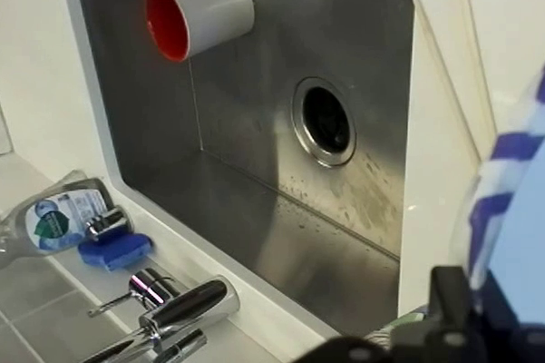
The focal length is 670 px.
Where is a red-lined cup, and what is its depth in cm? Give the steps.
Position in the image: (200, 11)
Opposite edges: (147, 25), (253, 12)
Size in pixels = √((253 - 147)² + (25 - 12)²) = 107 px
Actual size ≈ 13.4 cm
Depth = focal length · actual size / size in pixels = 670 · 13.4 / 107 = 83.9 cm
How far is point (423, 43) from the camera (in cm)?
44.7
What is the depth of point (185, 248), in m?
0.88
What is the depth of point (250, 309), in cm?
81.3
